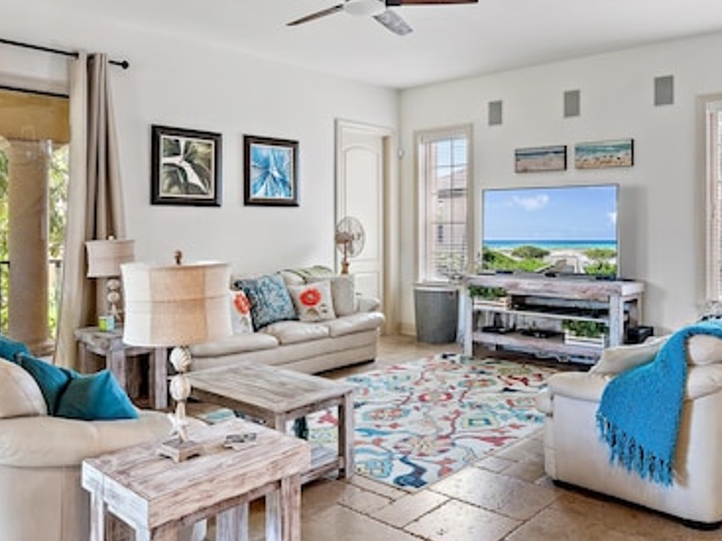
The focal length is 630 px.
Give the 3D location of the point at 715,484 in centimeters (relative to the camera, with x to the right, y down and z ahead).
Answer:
(152, 92, 266)

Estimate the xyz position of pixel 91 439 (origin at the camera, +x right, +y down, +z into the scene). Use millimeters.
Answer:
(-870, 543, 2199)

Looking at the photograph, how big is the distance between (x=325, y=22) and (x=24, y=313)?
321cm

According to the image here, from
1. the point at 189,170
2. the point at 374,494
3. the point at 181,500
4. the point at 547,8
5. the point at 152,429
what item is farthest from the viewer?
the point at 189,170

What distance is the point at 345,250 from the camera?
6.67 m

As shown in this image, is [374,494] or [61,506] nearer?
[61,506]

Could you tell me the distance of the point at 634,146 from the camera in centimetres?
548

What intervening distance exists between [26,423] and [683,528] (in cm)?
260

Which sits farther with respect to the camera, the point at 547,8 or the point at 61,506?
the point at 547,8

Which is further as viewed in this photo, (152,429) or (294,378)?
(294,378)

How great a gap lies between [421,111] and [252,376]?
4.50 m

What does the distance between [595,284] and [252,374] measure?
3.11m

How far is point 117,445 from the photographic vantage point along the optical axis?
7.32 ft

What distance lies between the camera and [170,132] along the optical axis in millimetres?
5417

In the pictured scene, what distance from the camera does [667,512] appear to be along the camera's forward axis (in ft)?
9.19

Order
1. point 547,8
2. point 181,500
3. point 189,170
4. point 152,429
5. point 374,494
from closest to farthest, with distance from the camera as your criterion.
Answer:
point 181,500, point 152,429, point 374,494, point 547,8, point 189,170

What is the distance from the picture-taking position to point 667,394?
266 cm

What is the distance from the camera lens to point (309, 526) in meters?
2.90

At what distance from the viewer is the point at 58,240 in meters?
5.09

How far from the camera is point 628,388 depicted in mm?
2809

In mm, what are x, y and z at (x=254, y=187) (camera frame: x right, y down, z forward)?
(-993, -798, 6053)

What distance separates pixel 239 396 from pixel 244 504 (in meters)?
1.03

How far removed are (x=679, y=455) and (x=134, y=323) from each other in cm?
229
